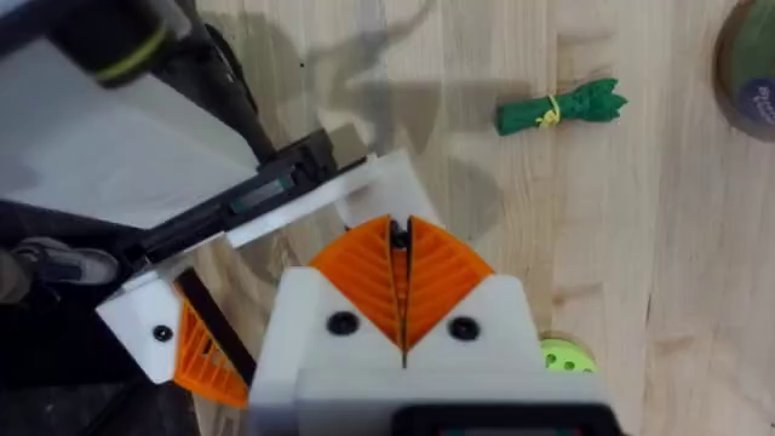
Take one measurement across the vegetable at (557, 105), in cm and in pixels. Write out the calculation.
Actual size ≈ 9.8 cm
Edges: (496, 114), (624, 97)
Apparent size = sqrt((624 - 496)^2 + (114 - 97)^2) = 129 px
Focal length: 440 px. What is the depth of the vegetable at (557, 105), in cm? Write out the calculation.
Depth = focal length * actual size / apparent size = 440 * 9.8 / 129 = 33.4 cm
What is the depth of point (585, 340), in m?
0.42
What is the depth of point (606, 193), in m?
0.39
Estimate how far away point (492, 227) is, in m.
0.40
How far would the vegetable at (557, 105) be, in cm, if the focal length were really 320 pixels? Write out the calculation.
Depth = focal length * actual size / apparent size = 320 * 9.8 / 129 = 24.3 cm
